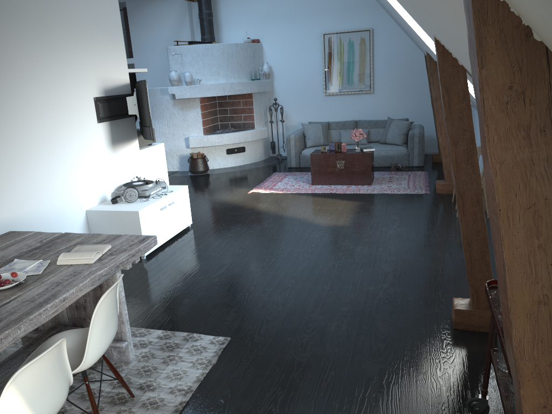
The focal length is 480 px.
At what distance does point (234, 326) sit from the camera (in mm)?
3379

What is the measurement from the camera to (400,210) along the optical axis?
5825 millimetres

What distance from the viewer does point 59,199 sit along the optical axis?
4.45 m

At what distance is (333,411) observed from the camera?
8.13ft

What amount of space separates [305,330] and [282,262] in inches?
49.2

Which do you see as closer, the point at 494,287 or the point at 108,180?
the point at 494,287

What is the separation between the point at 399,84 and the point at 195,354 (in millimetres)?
7503

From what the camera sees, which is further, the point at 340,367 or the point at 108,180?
the point at 108,180

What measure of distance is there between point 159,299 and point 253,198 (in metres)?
3.17

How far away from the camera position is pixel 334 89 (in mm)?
9484

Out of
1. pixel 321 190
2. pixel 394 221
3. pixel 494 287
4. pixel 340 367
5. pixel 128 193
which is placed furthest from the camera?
pixel 321 190

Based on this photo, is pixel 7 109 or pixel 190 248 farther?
pixel 190 248

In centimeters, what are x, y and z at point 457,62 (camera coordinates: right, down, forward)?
(104, -82, 273)

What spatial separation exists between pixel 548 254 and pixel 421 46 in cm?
622

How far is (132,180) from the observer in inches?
220

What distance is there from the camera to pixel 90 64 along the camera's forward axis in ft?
15.9

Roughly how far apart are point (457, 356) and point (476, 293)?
0.44 meters

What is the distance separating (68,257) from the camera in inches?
102

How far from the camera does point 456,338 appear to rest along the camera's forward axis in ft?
10.0

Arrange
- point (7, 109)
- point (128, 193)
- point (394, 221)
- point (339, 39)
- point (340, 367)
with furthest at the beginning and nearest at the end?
point (339, 39), point (394, 221), point (128, 193), point (7, 109), point (340, 367)

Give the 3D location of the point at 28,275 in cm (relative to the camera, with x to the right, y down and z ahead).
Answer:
(-127, 35, 246)

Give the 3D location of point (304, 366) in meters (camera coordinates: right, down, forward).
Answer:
(0.17, 0.96, 2.87)

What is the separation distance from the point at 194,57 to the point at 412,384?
24.7 ft
